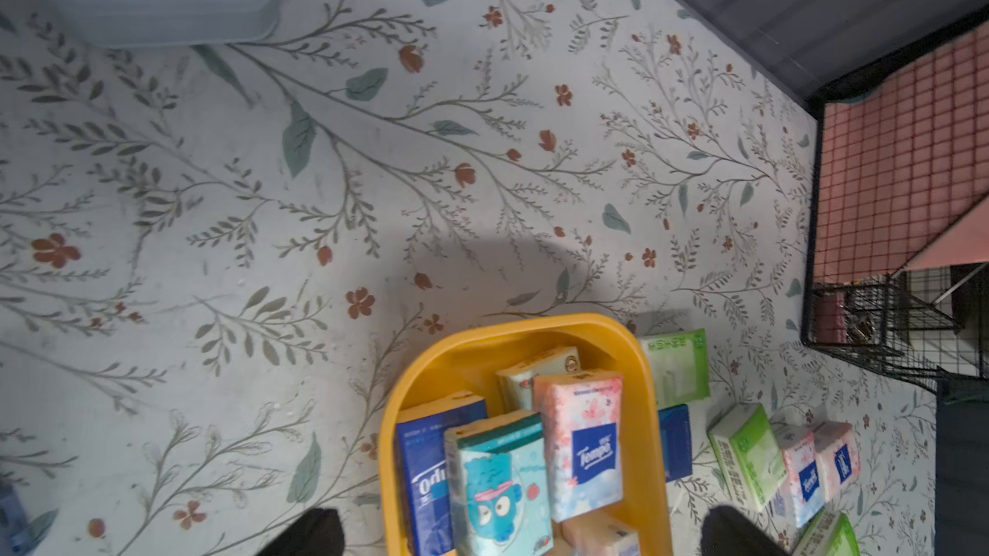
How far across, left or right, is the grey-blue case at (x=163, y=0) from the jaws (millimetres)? left 152
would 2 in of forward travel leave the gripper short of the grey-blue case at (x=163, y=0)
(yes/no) Yes.
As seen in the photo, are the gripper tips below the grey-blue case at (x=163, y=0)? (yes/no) Yes.
